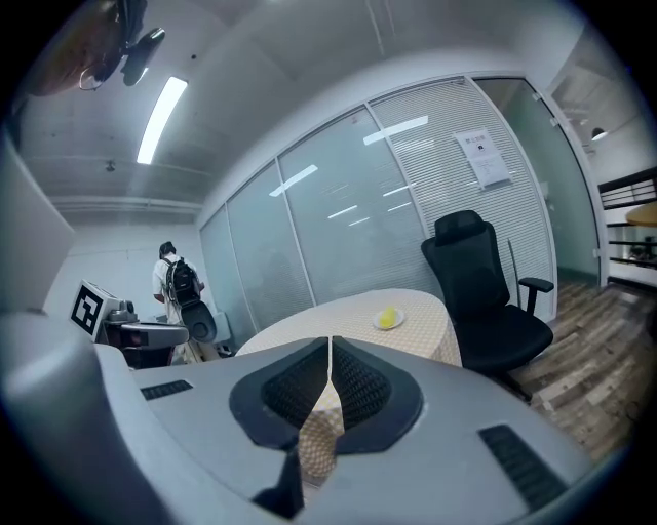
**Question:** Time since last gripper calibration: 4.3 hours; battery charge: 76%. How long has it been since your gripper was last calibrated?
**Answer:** My gripper was last calibrated 4.3 hours ago.

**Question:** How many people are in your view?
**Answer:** Just one person.

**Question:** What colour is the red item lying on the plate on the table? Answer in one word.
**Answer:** Yellow

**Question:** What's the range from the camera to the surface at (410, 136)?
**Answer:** 95.2 cm

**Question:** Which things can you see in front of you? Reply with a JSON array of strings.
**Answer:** ["office chair", "table with tablecloth", "plate", "yellow object", "person", "backpack", "glass partition", "paper notice", "ceiling light", "gripper"]

